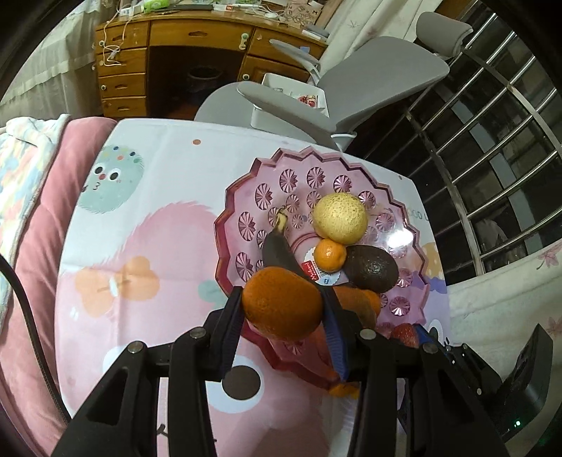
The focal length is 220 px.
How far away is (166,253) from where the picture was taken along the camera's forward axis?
21.5 cm

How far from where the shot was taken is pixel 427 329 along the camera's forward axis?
300mm

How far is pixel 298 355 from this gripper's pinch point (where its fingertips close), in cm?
7.9

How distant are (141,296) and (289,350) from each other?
0.518 feet

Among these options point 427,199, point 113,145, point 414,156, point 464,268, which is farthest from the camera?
point 414,156

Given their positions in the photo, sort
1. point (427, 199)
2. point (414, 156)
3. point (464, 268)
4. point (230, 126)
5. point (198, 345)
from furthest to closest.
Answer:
point (414, 156) → point (427, 199) → point (464, 268) → point (230, 126) → point (198, 345)

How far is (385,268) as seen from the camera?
230mm

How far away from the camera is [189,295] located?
0.21 m

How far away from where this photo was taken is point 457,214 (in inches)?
17.83

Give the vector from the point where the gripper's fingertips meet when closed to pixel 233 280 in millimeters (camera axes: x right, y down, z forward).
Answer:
(-37, -1, 37)

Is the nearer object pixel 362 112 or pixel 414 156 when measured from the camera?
pixel 362 112

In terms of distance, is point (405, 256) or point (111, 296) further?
point (405, 256)

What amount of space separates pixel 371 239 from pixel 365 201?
0.187 feet

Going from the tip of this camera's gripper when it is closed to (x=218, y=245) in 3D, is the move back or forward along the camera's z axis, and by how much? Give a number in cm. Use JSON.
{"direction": "forward", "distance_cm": 4.0}

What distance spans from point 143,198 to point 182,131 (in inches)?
5.30

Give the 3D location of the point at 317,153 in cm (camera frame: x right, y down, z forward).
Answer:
(4.8, -10.9, 25.9)

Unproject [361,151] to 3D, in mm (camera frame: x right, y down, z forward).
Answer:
(379, -403, 899)

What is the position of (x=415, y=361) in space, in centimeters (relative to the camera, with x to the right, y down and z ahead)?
(5.1, 4.6, 6.0)

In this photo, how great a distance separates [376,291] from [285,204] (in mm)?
152

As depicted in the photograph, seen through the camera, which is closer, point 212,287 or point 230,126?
point 212,287

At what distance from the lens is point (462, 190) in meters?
0.45

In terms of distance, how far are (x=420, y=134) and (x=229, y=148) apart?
66.0cm

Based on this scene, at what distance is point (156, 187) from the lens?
0.786 ft

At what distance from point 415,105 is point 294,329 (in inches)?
34.24

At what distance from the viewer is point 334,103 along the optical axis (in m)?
0.58

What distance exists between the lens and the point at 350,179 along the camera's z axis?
0.943ft

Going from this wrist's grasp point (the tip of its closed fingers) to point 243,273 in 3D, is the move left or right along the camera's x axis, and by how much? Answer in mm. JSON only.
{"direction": "left", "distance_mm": 32}
